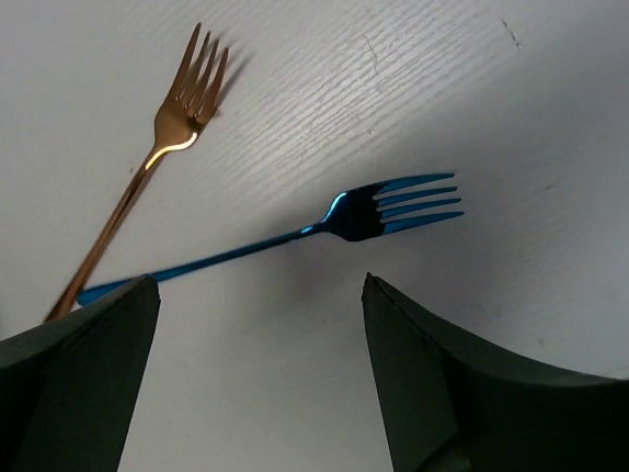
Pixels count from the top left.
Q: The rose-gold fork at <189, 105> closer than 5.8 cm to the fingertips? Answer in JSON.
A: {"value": false}
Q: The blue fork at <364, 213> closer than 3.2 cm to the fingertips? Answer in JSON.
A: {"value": false}
